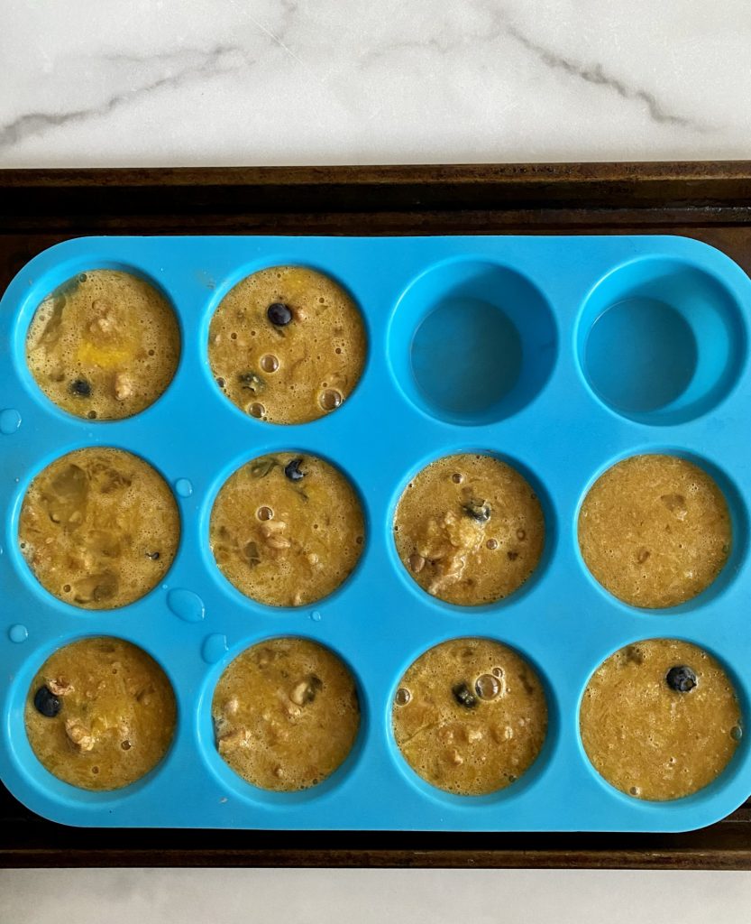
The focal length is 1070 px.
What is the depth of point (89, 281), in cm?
44.9
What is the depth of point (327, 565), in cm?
43.9
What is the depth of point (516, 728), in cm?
43.7
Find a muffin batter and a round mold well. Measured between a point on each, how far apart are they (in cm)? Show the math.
Muffin batter: at (661, 720), depth ≈ 43.7 cm
Round mold well: at (240, 781), depth ≈ 43.8 cm
Offset in the image plane ≈ 17.3 cm
Depth offset = 43.8 − 43.7 = 0.1 cm
Total distance = √(offset in the image plane² + depth offset²) = √(17.3² + 0.1²) = 17.3 cm
